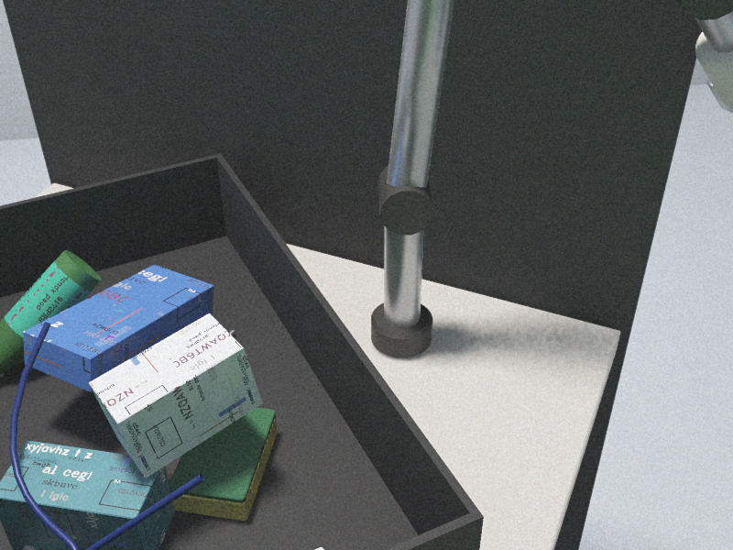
Work out how far the box at [82, 499] is from the camera's viewpoint. Use a full sentence.
Measured from the camera, the box at [82, 499] is 719 mm away.

How far would I have to move to get from the box at [82, 499] to the sponge at [227, 467] in a straight line? Use a full sentence.
Taking depth into account, the box at [82, 499] and the sponge at [227, 467] are 132 mm apart.

distance from camera to the sponge at [227, 467]? Use a full sentence.
The sponge at [227, 467] is at a depth of 796 mm.

what is distance of point [110, 133] to the camera
Use a full sentence.
The distance from the camera to point [110, 133] is 1154 mm.

Camera-to-point [508, 198] range? Use a full sentence.
From where the picture was taken, point [508, 198] is about 960 mm away.

